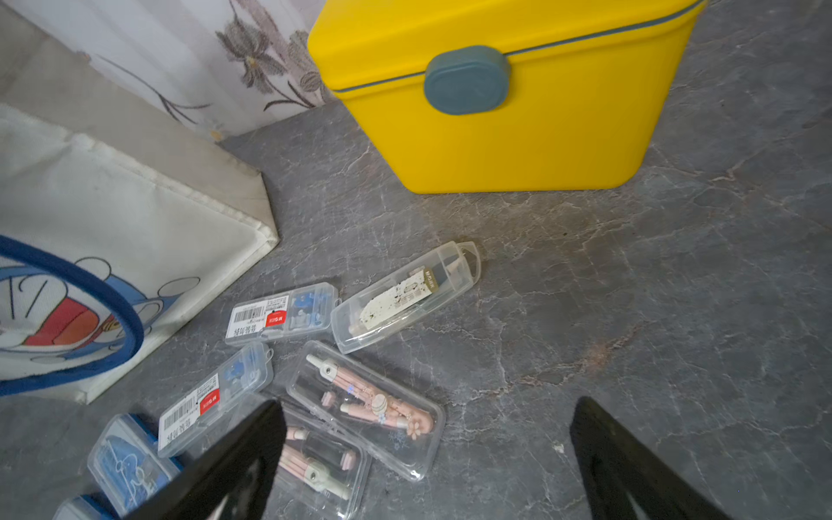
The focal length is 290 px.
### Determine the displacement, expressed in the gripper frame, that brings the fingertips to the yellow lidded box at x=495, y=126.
1.8 in to the right / 2.8 in up / 5.6 in forward

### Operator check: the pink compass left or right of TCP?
left

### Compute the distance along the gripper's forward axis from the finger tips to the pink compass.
3.5 in

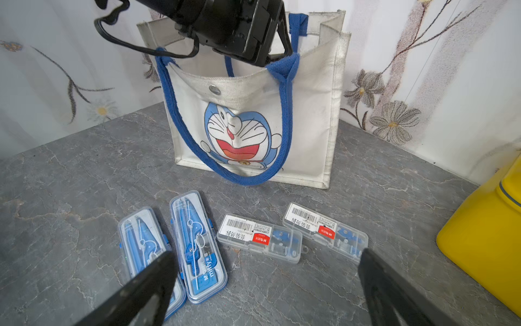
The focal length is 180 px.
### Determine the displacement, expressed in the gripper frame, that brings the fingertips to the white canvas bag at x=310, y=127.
2.6 in to the right / 0.3 in up / 7.7 in forward

